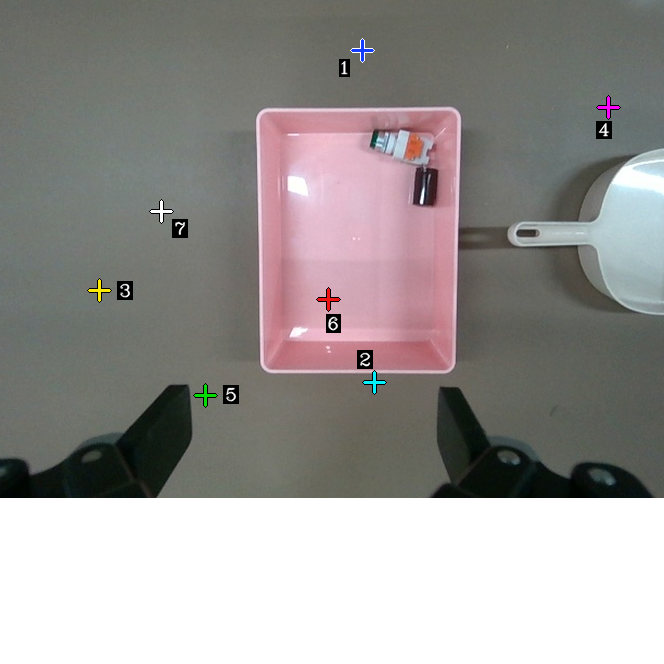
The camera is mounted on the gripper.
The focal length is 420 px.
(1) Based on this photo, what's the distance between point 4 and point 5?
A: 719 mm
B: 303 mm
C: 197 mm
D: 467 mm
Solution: A
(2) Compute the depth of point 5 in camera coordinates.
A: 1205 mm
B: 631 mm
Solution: B
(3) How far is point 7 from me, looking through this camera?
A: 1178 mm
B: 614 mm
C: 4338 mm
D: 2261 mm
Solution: B
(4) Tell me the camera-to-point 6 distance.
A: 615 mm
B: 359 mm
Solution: A
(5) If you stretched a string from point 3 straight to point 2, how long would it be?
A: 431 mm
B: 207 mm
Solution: A
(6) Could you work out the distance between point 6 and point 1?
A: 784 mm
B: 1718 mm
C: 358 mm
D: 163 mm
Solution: C
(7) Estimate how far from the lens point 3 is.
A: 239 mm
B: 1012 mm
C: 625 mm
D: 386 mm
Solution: C
